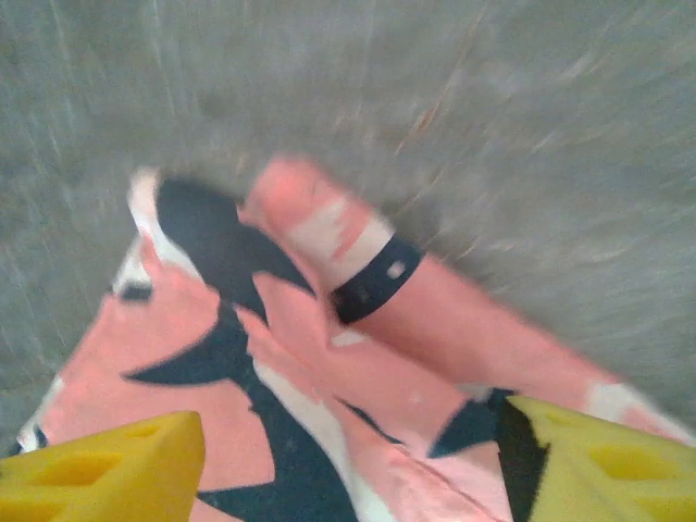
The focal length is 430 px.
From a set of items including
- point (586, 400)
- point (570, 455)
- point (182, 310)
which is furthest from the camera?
point (182, 310)

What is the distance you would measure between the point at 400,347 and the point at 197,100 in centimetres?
11.8

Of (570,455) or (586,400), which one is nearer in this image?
(570,455)

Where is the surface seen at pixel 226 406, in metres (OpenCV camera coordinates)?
(-0.042, 0.053, 0.156)

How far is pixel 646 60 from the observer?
0.460ft

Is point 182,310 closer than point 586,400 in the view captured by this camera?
No

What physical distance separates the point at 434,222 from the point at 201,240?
3.30 inches

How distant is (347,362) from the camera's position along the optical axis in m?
0.142

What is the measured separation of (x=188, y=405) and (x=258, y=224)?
0.072 m

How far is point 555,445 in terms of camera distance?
69 millimetres

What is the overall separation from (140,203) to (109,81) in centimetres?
5.1

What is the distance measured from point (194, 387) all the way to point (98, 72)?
12.7 cm

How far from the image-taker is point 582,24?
142mm

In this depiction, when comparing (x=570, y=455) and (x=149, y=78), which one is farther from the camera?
(x=149, y=78)

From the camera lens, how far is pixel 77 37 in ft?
0.541

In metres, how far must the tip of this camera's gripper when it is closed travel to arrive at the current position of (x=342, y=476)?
0.064

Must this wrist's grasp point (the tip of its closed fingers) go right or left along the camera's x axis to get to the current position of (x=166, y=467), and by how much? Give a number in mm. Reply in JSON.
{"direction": "left", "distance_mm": 33}

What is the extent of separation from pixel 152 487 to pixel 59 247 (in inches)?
5.41

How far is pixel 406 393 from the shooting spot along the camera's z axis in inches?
5.44

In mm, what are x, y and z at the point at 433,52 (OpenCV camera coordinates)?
(32, -73, 149)

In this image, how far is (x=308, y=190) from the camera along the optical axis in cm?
15.1

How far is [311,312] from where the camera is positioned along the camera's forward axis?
5.71 inches

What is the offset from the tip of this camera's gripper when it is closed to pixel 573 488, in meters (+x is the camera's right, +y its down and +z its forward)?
(0.033, -0.001, -0.030)

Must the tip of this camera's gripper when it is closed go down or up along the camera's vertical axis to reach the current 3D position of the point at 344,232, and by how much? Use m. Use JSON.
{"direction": "up", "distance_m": 0.045}

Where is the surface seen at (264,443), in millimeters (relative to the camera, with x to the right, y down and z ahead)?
(-28, 64, 151)

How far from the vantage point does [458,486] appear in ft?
0.442

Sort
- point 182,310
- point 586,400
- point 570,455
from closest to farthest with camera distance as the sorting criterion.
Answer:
point 570,455, point 586,400, point 182,310
